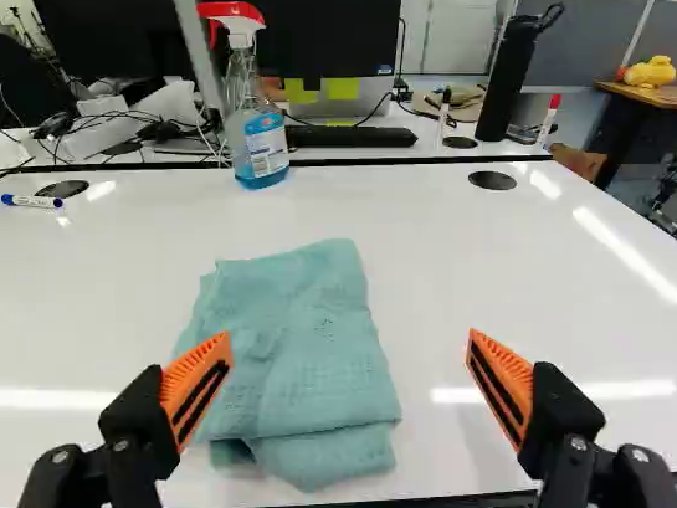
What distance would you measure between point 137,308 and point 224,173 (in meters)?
0.387

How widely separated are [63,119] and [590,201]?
1.023m

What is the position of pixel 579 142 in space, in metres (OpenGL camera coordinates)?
(1.628, 0.755, -1.995)

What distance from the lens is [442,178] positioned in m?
0.601

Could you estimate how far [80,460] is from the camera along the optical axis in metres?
0.100

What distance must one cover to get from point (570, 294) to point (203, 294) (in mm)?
408

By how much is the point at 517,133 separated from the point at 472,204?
0.421 m

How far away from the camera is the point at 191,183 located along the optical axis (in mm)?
592

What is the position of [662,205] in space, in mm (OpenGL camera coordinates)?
(2306, 347, -2024)

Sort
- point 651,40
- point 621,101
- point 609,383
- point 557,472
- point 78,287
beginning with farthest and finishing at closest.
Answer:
point 621,101 → point 651,40 → point 78,287 → point 609,383 → point 557,472

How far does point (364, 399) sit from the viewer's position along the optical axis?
0.214m

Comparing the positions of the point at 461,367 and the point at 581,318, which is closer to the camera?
the point at 461,367

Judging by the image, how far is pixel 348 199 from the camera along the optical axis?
1.735 feet

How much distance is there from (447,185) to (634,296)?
33.3 centimetres

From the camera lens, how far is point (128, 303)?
0.323 metres

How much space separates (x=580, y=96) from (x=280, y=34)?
2.066 m

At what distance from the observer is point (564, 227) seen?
443 millimetres

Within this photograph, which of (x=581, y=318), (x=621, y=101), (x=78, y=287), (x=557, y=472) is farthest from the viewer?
(x=621, y=101)

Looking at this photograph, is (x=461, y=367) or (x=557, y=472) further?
(x=461, y=367)

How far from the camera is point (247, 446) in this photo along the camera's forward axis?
0.201m

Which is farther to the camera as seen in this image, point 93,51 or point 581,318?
point 93,51

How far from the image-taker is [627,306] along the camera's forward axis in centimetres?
30.9

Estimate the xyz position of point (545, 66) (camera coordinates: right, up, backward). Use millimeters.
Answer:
(1100, 994, -1592)
